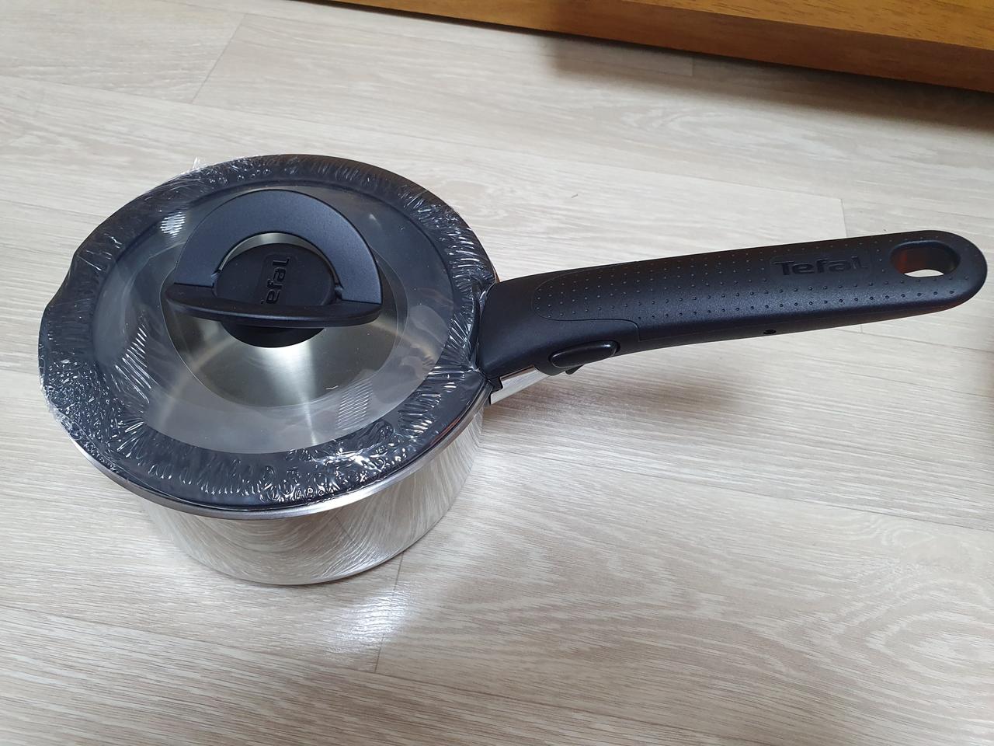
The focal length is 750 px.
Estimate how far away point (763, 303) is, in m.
0.271
